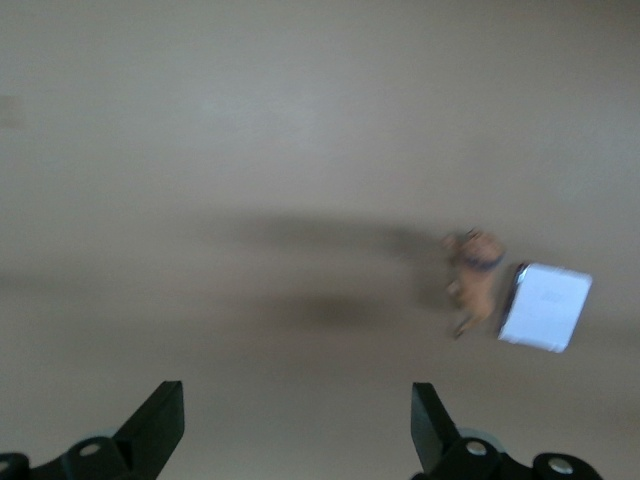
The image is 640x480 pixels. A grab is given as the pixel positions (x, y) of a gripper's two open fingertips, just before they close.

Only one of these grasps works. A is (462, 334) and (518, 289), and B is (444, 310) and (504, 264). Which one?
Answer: B

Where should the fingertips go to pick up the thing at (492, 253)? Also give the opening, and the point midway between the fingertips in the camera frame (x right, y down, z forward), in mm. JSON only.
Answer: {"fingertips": [[450, 290], [495, 282]], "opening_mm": 46, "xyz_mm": [150, 42, 388]}

